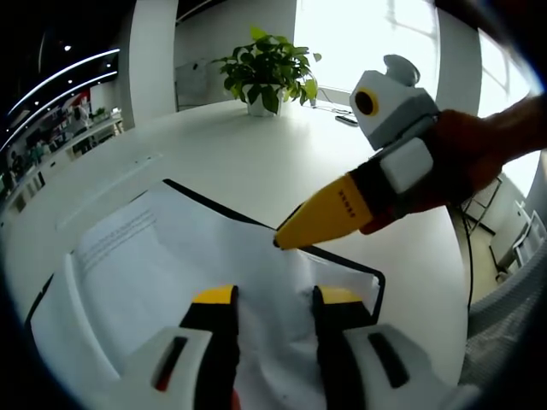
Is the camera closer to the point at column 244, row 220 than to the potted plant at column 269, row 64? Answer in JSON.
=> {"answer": true}
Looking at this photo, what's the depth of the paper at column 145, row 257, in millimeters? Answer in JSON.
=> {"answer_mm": 129}
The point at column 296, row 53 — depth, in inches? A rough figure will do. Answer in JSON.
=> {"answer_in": 18}
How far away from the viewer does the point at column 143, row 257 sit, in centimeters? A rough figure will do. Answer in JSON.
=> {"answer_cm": 13}
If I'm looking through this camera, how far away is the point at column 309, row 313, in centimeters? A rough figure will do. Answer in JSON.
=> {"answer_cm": 10}
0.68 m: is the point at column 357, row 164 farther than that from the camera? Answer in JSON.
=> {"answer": false}
